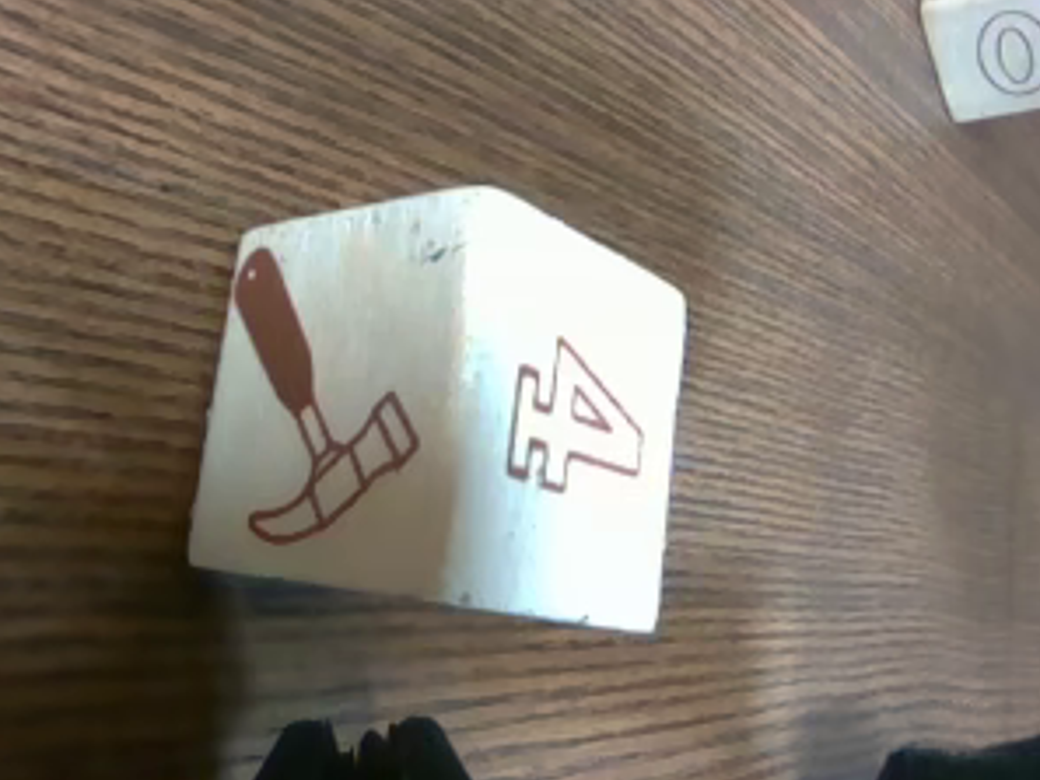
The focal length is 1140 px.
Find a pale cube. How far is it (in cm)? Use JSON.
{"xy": [442, 428], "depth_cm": 8.1}
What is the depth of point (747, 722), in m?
0.171
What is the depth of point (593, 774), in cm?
14.2
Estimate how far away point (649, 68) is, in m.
0.157
